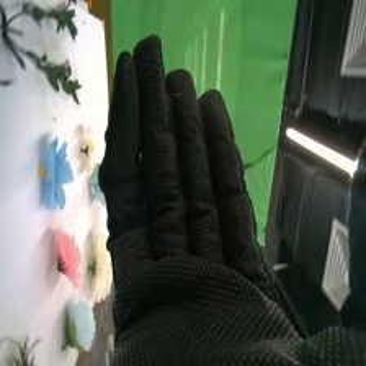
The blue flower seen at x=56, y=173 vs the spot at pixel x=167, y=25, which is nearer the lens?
blue flower seen at x=56, y=173

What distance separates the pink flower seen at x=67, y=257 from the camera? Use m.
0.23

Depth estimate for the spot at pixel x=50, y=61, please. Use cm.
21

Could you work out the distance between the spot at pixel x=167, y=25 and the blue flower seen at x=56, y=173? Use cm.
116

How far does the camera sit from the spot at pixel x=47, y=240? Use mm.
214

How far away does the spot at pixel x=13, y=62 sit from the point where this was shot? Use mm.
165

